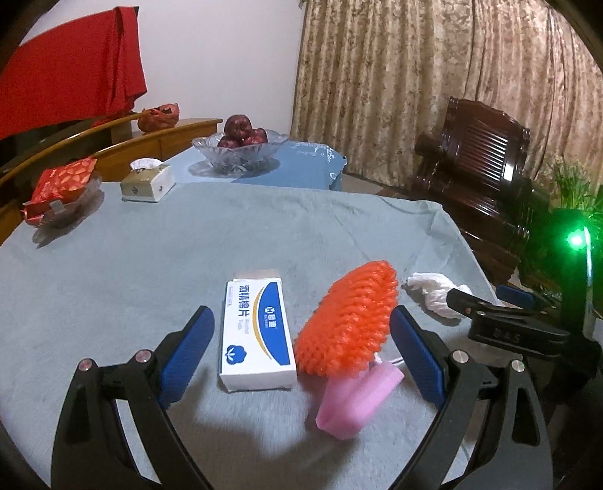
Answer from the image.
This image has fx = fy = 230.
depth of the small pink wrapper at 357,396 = 143 mm
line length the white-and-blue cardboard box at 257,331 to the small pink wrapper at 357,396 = 93 mm
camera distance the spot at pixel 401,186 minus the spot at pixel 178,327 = 1779 mm
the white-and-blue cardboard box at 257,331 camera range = 174 mm
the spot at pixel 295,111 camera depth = 2253 mm
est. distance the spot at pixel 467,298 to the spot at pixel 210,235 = 341 mm
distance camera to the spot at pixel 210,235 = 342 mm
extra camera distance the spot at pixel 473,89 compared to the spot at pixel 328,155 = 183 mm
